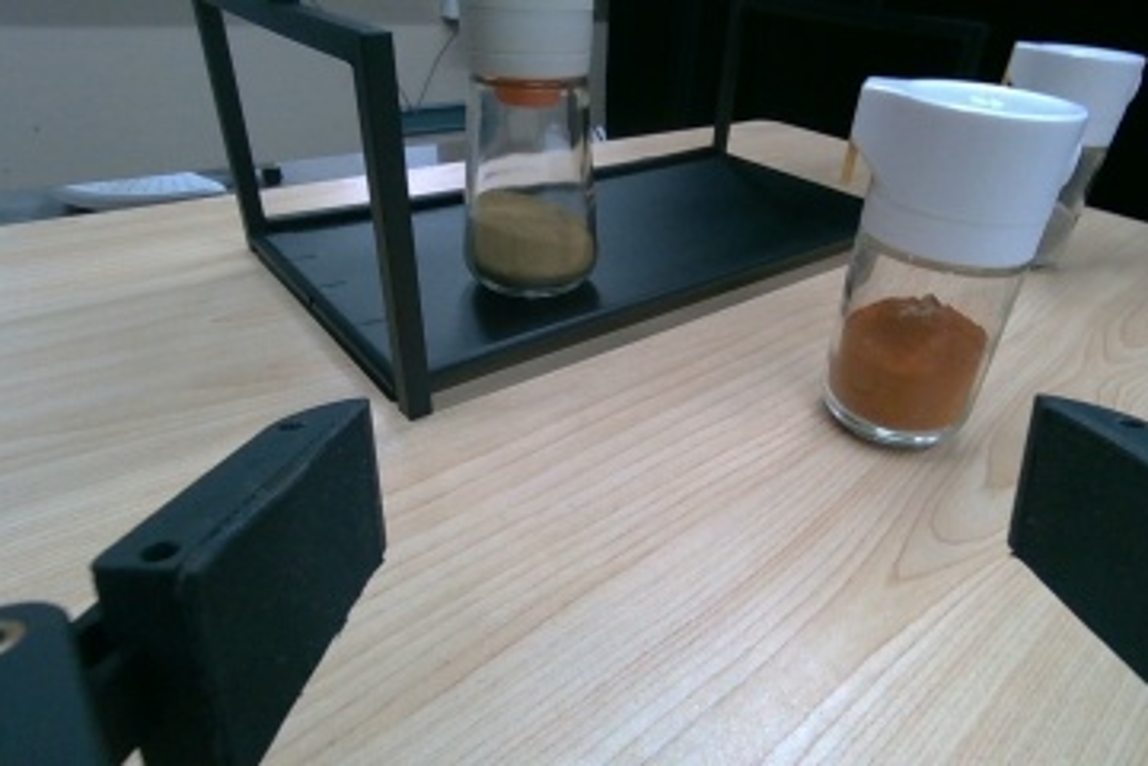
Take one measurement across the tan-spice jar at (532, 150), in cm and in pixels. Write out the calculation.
Physical size ≈ 5.8 cm
Edge pixels: (470, 150), (591, 150)
Apparent size = 591 - 470 = 121 px
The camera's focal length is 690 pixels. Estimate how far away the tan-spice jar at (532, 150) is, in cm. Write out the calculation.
Distance = focal length * physical size / apparent size = 690 * 5.8 / 121 = 33.1 cm
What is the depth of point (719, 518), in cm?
25.2
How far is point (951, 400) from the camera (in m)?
0.274
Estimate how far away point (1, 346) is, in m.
0.309
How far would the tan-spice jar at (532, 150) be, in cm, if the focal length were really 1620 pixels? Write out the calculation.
Distance = focal length * physical size / apparent size = 1620 * 5.8 / 121 = 77.7 cm
